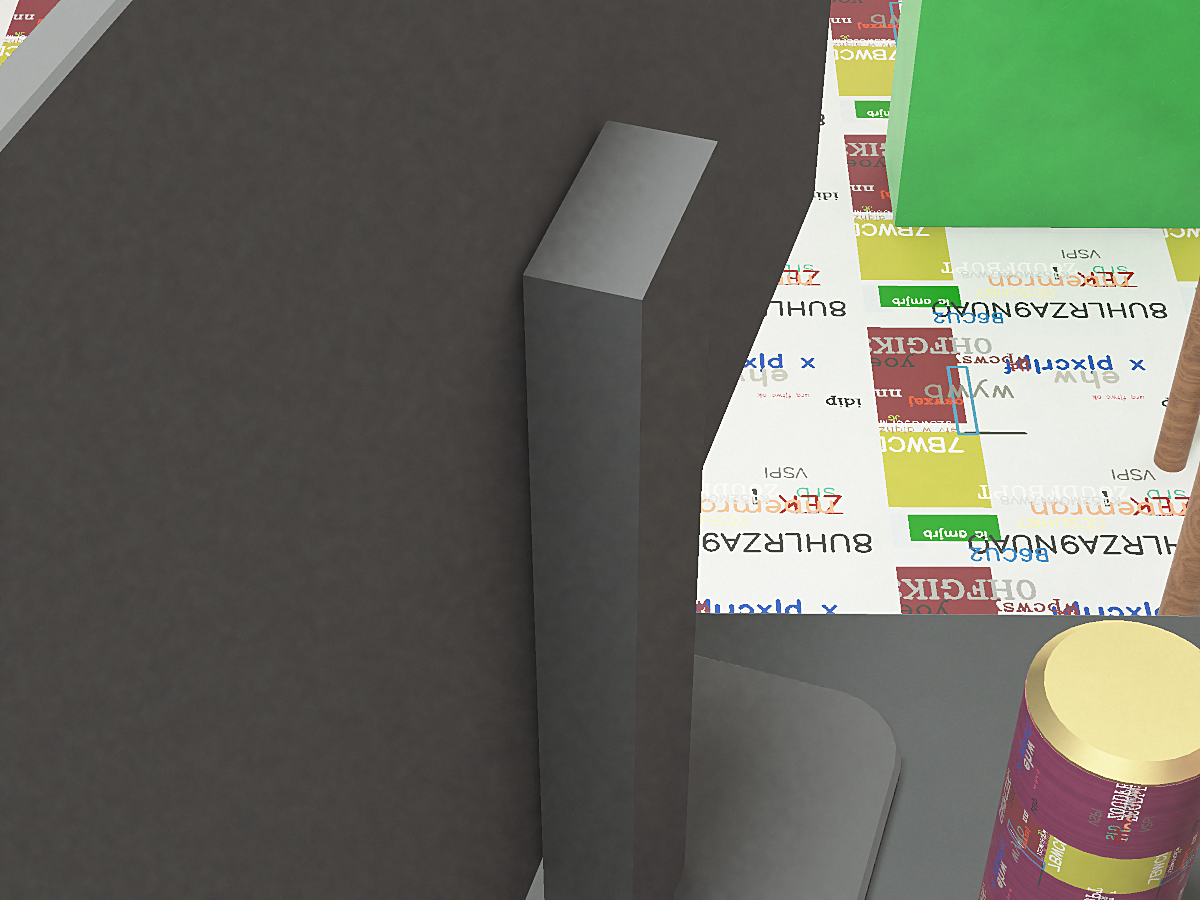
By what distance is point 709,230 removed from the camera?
0.472m

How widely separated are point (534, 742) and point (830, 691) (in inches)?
7.29

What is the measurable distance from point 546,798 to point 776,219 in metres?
0.245

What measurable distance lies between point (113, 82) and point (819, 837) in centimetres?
45.5

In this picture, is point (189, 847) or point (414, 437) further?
point (414, 437)

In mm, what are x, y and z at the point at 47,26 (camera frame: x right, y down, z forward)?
(-63, -48, 244)

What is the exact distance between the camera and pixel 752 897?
2.103 feet

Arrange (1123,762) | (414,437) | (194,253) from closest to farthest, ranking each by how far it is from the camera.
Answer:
(194,253) < (414,437) < (1123,762)

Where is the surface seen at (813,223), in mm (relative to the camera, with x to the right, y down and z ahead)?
(206, -219, 2067)

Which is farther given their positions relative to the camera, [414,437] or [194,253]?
[414,437]

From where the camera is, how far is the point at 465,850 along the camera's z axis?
49.2 centimetres

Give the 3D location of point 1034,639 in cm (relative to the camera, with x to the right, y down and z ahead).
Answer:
(14.7, 6.4, 72.6)

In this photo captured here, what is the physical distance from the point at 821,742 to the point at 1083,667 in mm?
153

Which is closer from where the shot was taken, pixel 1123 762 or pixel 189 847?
pixel 189 847

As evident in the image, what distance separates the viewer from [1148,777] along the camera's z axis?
523 mm

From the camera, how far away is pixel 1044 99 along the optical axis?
6.407ft

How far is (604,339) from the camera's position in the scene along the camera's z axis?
433 millimetres

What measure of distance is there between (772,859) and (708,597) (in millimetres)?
1074

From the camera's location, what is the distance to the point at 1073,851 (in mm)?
548

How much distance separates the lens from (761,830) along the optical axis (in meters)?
0.658

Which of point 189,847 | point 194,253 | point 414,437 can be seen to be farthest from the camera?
point 414,437

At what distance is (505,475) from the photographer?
0.454 meters

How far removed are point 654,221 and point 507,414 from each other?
0.165 feet
